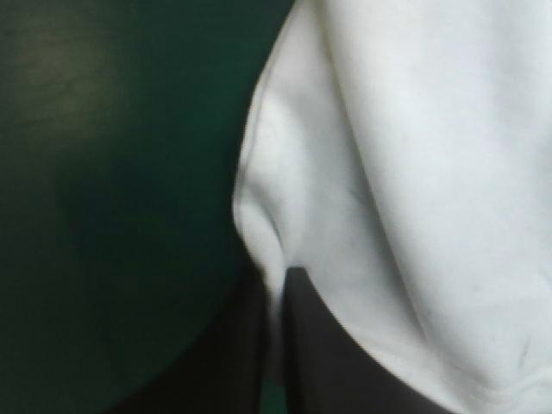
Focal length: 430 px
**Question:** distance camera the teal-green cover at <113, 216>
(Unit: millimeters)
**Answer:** approx. 111 millimeters

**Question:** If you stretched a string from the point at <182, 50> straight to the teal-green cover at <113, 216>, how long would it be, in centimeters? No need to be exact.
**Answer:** approx. 5 centimeters

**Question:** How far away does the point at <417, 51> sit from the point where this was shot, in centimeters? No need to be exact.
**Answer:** approx. 10 centimeters

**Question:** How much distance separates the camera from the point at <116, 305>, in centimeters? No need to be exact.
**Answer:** approx. 12 centimeters

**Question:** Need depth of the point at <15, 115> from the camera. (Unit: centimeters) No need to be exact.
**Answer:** approx. 10 centimeters

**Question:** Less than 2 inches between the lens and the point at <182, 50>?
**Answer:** nope

